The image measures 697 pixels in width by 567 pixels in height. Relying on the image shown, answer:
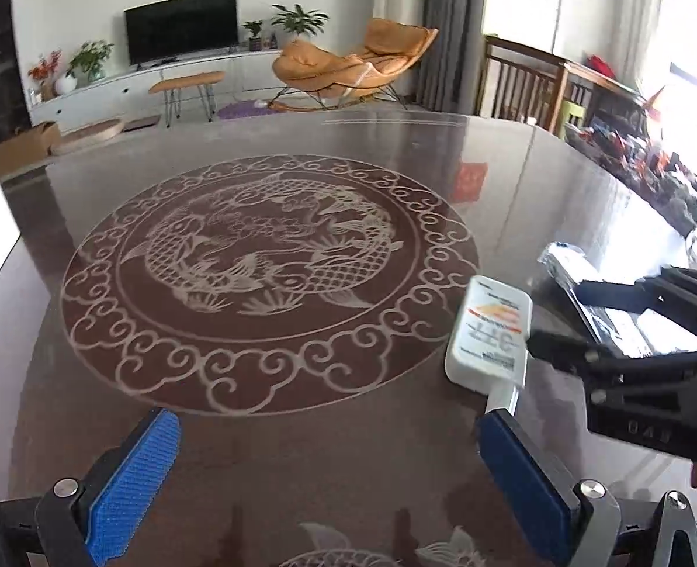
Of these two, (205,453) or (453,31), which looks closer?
(205,453)

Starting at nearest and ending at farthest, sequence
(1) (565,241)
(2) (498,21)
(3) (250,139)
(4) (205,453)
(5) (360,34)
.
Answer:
(4) (205,453) → (1) (565,241) → (3) (250,139) → (2) (498,21) → (5) (360,34)

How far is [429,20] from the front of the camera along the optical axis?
2199 millimetres

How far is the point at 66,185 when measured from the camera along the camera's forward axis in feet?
1.26

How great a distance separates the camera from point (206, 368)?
0.650ft

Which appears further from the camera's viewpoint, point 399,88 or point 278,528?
point 399,88

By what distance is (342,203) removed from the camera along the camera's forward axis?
13.72 inches

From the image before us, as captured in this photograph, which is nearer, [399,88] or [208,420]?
[208,420]

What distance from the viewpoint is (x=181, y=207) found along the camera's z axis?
0.33m

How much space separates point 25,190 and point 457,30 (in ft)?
8.83

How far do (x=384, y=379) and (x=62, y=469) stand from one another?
0.20 m

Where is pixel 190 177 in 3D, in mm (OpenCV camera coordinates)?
(-182, -126, 380)

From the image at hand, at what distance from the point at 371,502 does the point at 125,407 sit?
5.79 inches

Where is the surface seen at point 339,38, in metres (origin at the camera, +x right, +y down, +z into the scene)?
(-0.042, -1.990, 2.438)

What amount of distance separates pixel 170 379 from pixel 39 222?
1.061ft

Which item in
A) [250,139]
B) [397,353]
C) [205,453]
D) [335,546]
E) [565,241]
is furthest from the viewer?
[250,139]

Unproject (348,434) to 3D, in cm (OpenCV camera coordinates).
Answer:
(0.1, 7.8, 17.7)

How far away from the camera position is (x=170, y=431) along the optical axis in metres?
0.10

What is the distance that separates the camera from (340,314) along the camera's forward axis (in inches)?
9.43

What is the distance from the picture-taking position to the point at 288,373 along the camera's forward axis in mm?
202

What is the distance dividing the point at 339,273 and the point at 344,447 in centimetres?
13.5

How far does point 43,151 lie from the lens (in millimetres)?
1787

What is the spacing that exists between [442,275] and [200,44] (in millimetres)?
2884
